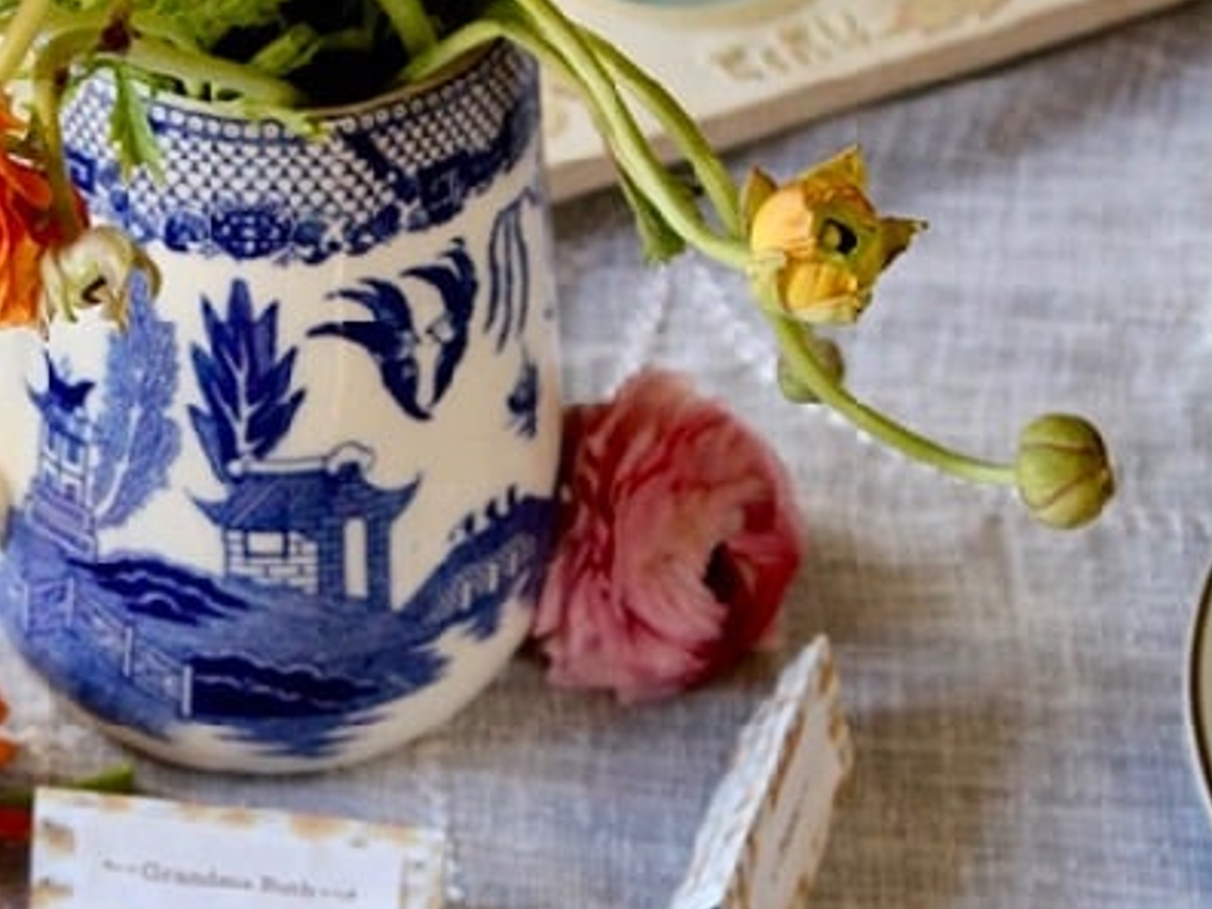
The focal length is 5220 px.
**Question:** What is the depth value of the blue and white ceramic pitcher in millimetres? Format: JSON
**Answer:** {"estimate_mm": 977}

